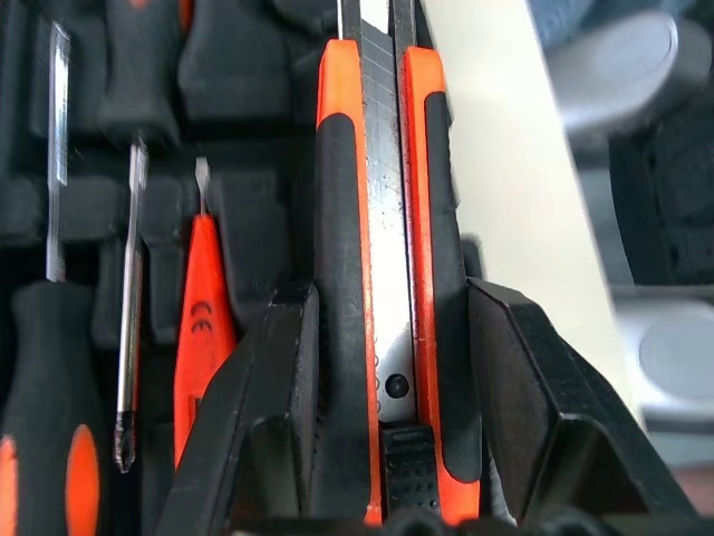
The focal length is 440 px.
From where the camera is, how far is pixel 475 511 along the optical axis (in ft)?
0.301

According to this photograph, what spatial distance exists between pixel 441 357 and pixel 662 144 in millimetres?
351

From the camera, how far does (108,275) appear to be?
12.1 centimetres

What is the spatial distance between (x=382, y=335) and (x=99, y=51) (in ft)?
0.440

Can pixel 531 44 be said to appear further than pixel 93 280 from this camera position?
Yes

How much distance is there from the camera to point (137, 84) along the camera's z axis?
13.3cm

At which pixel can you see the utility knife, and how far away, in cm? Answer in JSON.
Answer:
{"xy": [384, 279], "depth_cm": 10.3}

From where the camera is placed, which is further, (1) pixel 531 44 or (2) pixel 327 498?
(1) pixel 531 44

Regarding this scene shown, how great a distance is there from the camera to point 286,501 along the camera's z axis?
2.58 inches

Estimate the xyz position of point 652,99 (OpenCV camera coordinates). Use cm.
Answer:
(22.6, -13.0, 33.1)

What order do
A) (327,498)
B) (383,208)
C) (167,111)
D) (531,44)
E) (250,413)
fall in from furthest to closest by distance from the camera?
(531,44) → (167,111) → (383,208) → (327,498) → (250,413)

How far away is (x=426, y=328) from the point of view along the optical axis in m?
0.096

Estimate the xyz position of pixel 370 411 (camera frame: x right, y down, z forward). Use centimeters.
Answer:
(0.3, 2.8, 8.8)

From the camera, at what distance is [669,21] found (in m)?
0.328

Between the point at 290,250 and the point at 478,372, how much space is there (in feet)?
0.196

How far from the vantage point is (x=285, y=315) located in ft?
0.265

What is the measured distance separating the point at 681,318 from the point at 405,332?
267mm

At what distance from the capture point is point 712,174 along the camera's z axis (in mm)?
299
